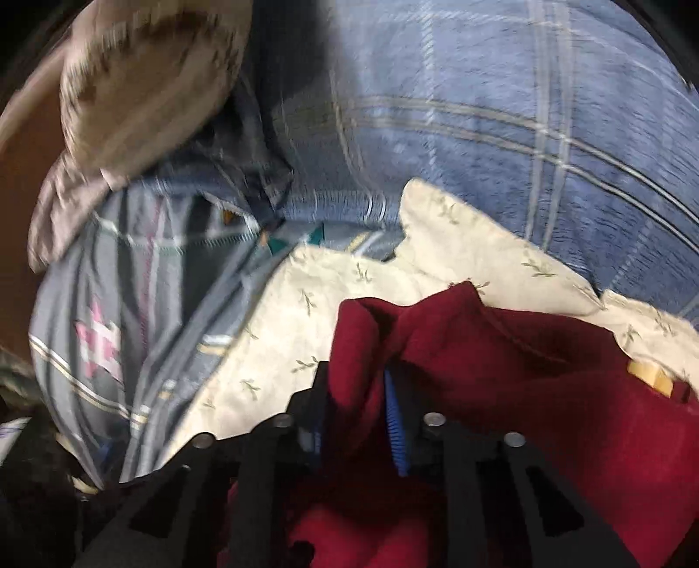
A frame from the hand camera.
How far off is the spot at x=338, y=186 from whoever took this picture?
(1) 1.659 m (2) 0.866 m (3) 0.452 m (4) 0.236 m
4

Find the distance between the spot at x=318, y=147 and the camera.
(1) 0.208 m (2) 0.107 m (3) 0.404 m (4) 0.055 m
1

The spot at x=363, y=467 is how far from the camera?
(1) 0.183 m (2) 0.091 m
2

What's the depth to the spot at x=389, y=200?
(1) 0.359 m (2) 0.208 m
2

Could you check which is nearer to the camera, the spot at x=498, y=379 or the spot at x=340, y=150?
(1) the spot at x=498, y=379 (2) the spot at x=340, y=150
1

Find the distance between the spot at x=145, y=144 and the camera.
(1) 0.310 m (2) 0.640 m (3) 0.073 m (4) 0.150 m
4

